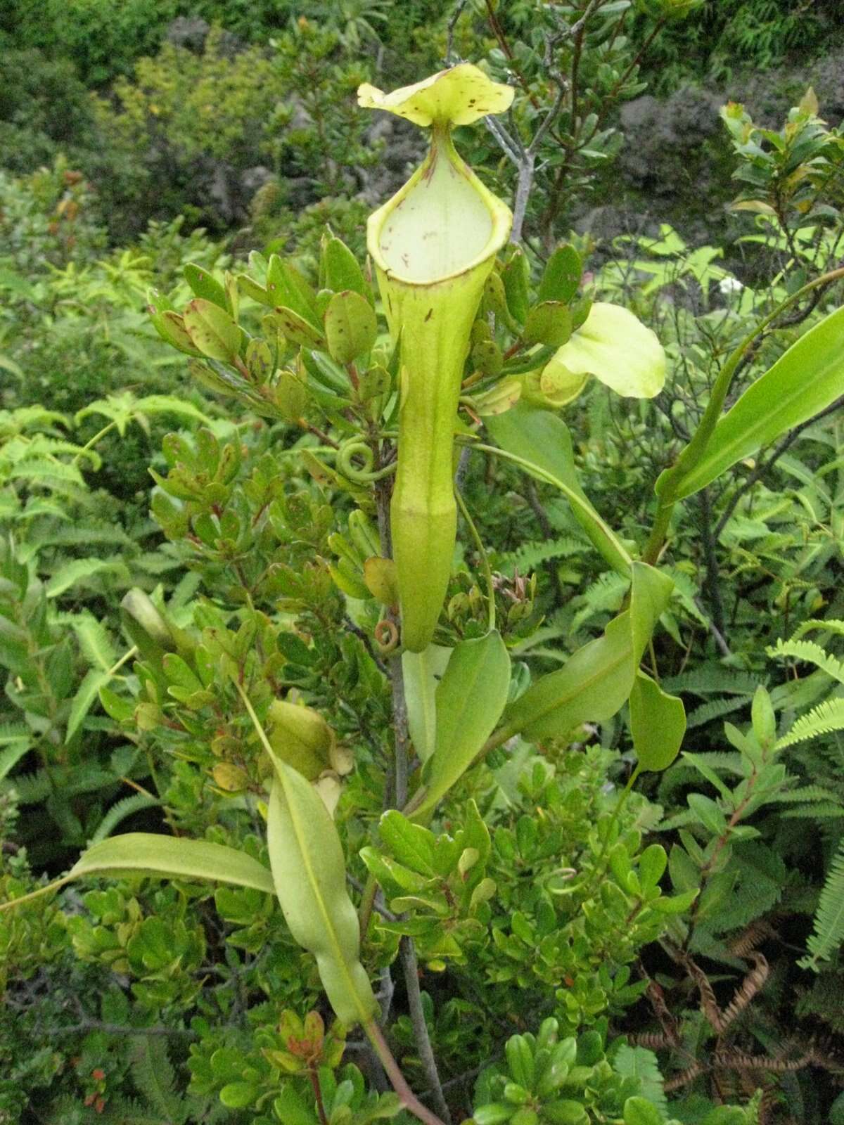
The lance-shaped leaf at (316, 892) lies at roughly 42 cm from the camera.
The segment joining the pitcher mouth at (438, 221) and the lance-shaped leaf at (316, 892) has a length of 23 cm.
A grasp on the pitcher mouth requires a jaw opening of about 4 cm.
